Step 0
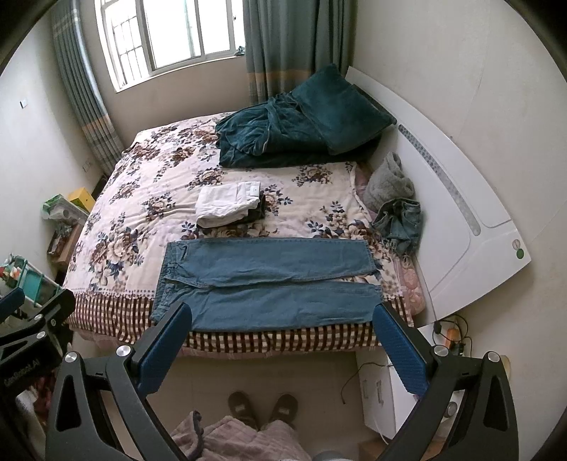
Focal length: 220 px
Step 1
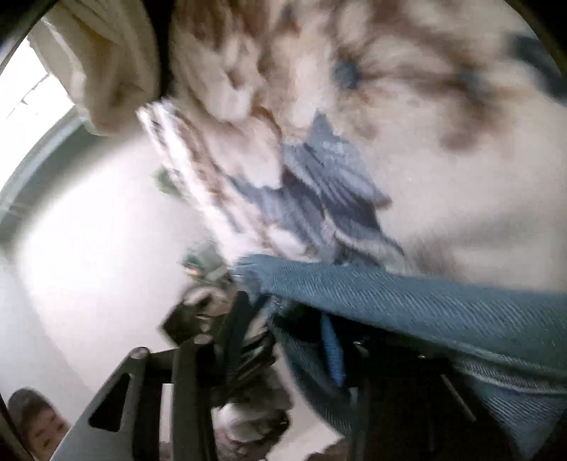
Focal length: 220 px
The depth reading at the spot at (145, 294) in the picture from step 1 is 146 centimeters.
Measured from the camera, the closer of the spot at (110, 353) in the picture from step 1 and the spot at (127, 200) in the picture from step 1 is the spot at (110, 353) in the picture from step 1.
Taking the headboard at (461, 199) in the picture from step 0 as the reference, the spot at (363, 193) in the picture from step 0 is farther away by 47 centimeters.
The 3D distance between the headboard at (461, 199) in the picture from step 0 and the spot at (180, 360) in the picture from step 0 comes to 158 centimeters.
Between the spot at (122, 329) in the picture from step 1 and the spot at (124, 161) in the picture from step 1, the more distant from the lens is the spot at (124, 161) in the picture from step 1.
